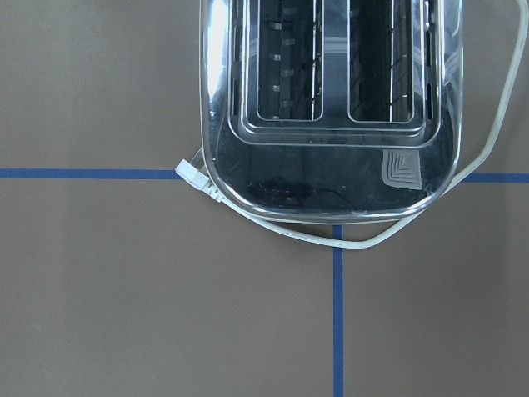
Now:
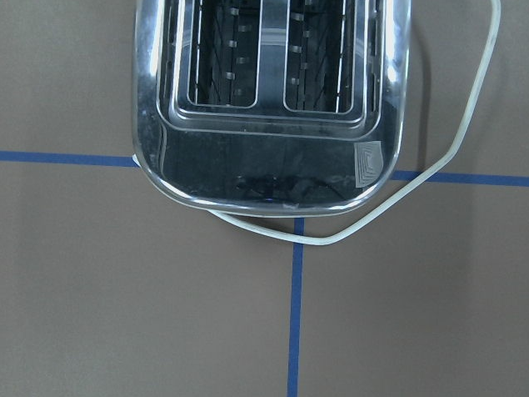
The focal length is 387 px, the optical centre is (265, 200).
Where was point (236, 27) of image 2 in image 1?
[280, 41]
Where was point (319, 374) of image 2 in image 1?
[364, 375]
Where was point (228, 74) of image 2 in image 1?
[275, 87]
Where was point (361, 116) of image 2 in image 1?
[422, 124]
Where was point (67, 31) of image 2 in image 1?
[104, 50]
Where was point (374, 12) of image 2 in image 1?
[427, 21]
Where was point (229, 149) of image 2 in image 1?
[298, 161]
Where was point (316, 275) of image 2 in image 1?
[357, 278]
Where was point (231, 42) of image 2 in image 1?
[275, 56]
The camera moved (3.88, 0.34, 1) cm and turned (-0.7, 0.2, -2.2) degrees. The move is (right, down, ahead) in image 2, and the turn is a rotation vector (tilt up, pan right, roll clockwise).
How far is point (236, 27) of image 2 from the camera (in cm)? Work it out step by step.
Match in image 1: (280, 41)
Lens distortion: small
Corrected for the turn = (280, 41) rotated by (0.7, -0.2, 2.2) degrees = (285, 36)
Parallax in x = 285 - 236 = 49 px
Pixels from centre = 285 - 265 = 20 px
Depth = (focal length · move right - pixels from centre · move ahead) / parallax = (387 · 3.88 - 20 · 1) / 49 = (1501.56 - 20) / 49 = 1481.56 / 49 = 30.2 cm
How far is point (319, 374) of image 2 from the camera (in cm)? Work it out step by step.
Match in image 1: (364, 375)
Lens distortion: small
Corrected for the turn = (364, 375) rotated by (0.7, -0.2, 2.2) degrees = (355, 373)
Parallax in x = 355 - 319 = 36 px
Pixels from centre = 355 - 265 = 90 px
Depth = (focal length · move right - pixels from centre · move ahead) / parallax = (387 · 3.88 - 90 · 1) / 36 = (1501.56 - 90) / 36 = 1411.56 / 36 = 39.2 cm
